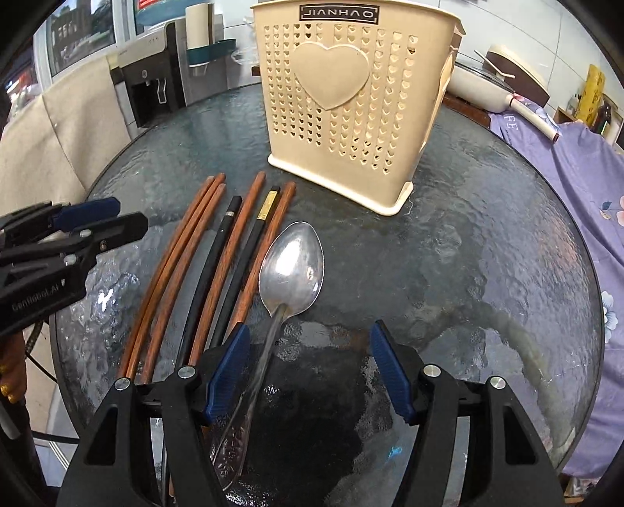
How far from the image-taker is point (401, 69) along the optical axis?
91mm

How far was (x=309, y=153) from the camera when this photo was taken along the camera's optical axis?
18.1 cm

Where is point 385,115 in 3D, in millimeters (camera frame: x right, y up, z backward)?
(44, 89, -121)

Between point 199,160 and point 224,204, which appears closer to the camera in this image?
point 224,204

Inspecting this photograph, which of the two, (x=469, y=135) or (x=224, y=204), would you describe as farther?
(x=469, y=135)

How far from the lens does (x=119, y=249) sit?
0.520ft

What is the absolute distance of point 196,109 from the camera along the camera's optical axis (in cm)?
33.5

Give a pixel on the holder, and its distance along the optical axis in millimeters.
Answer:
[351,105], 128 millimeters

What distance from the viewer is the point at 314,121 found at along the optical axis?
6.07 inches

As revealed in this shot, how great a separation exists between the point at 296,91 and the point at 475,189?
0.219 meters

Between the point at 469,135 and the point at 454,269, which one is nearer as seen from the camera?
the point at 454,269

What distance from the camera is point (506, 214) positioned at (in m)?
0.201

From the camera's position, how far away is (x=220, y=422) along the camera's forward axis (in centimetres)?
9.7

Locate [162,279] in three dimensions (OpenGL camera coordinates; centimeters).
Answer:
(-10.0, -1.1, -13.8)

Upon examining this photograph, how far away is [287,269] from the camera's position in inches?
4.92

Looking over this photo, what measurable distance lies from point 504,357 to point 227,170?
0.286 m

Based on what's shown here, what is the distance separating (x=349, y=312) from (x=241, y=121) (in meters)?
0.302

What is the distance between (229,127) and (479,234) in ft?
1.061

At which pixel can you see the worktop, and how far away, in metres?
(468,254), 0.166 metres
